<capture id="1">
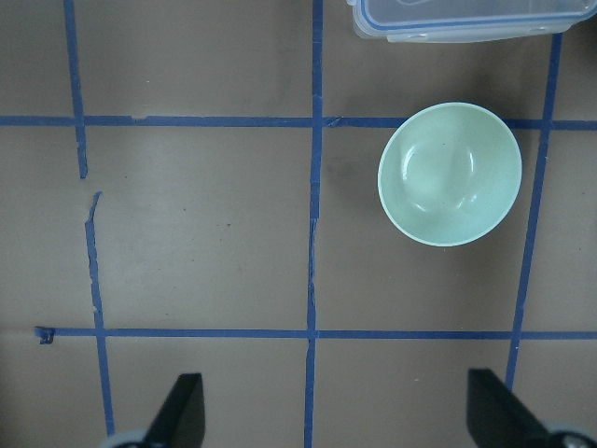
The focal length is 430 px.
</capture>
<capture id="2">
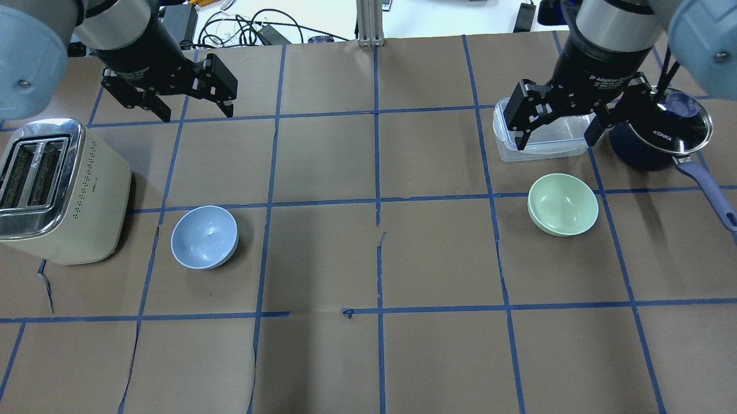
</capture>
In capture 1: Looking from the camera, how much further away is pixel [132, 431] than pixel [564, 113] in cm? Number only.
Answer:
8.9
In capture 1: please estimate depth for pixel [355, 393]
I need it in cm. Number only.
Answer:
52.5
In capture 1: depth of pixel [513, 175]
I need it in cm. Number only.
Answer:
41.2
